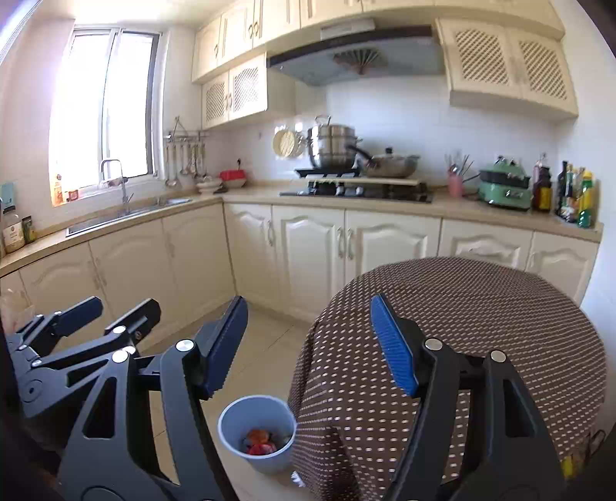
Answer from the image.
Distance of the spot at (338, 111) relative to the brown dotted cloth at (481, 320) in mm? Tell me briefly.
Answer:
Estimated: 1489 mm.
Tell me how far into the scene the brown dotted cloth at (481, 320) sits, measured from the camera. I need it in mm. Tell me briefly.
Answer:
It's roughly 302 mm from the lens.
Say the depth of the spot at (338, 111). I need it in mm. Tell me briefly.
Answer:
1419 mm or so.
